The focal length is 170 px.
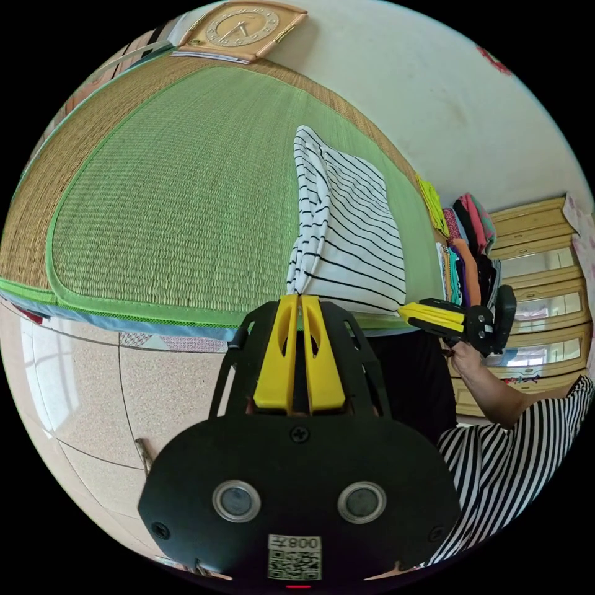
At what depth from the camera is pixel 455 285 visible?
560 millimetres

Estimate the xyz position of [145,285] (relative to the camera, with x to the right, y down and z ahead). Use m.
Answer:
(-0.127, -0.015, 0.110)

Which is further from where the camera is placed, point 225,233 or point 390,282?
point 390,282

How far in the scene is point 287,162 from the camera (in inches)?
8.41

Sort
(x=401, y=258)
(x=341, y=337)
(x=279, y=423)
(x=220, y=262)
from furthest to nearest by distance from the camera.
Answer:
(x=401, y=258) > (x=220, y=262) > (x=341, y=337) > (x=279, y=423)

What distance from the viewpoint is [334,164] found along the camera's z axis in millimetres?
255

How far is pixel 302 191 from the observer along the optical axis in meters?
0.197

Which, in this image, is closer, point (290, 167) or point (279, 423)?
point (279, 423)

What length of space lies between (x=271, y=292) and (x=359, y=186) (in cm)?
28.3

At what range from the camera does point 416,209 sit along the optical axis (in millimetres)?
537

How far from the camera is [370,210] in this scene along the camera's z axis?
284 millimetres

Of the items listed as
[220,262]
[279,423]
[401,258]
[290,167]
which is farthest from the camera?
[401,258]

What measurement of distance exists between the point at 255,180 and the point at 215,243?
10.2 centimetres

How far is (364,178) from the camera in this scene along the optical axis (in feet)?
0.975

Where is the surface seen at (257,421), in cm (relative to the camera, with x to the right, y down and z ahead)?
(-1.4, 4.0, 5.0)

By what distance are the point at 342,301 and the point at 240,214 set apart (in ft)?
0.500

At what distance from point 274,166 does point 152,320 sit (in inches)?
9.46

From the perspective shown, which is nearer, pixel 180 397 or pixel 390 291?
pixel 390 291

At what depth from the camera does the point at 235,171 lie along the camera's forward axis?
0.547ft

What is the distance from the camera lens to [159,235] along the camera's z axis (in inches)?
4.68

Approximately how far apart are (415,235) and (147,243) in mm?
636

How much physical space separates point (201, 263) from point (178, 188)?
3.57 inches

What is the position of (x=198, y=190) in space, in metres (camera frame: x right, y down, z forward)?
(-0.106, -0.118, 0.141)
